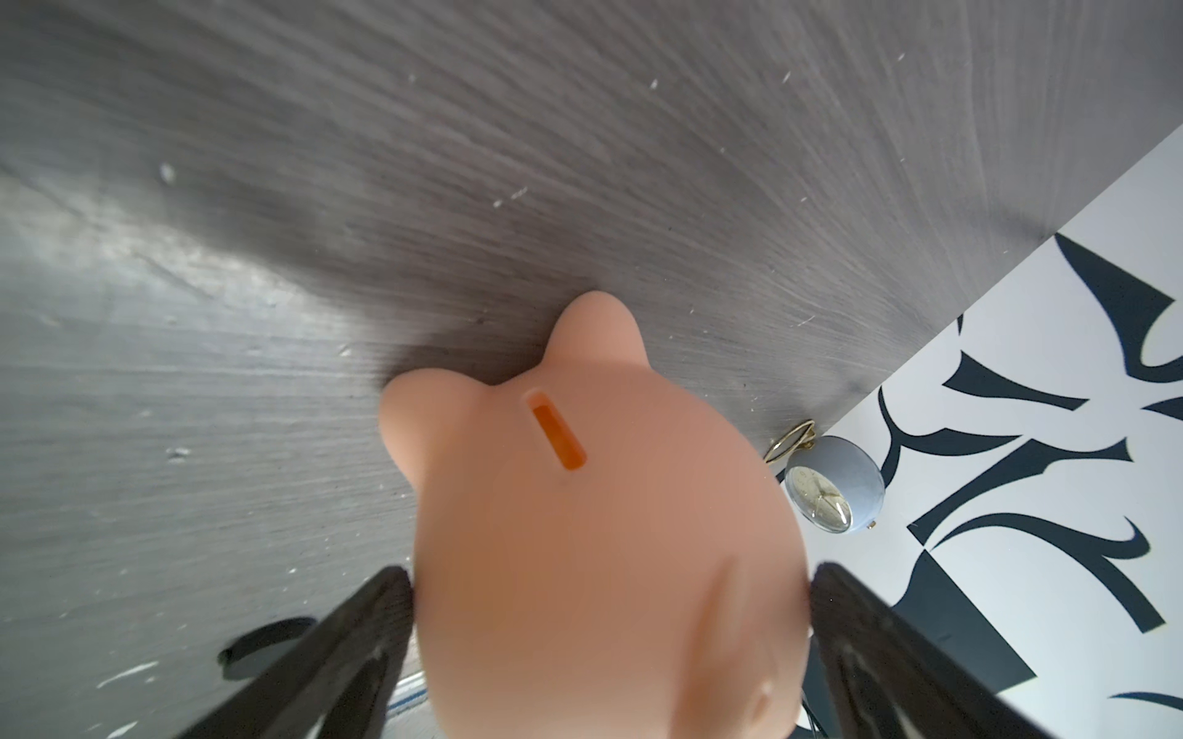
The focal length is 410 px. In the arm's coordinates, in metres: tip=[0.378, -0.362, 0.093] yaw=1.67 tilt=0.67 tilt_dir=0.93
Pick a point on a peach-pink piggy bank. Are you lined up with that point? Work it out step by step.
Peach-pink piggy bank: pixel (613, 581)
Where the gripper would land if lowered vertically: (489, 361)
Offset right in the image ≈ -0.001 m
Offset up in the image ≈ 0.024 m, after correcting for the viewing angle (in raw pixels, the point is below the landing spot)
Image right, in the arm's axes = (cos(yaw), sin(yaw)) = (cos(1.67), sin(1.67)) = (-0.099, 0.995)
Image up, in the arm's axes = (-sin(yaw), cos(yaw)) = (-0.995, -0.099)
Move = offset right × image right + offset up × image up = -0.001 × (-0.099, 0.995) + 0.024 × (-0.995, -0.099) = (-0.024, -0.003) m
Goal = tip + move = (0.378, -0.362) + (-0.024, -0.003) = (0.354, -0.365) m
Distance to move = √((-0.024)² + (-0.003)²) = 0.024 m
Lined up (within 0.02 m)? 0.024 ≥ 0.02, so no
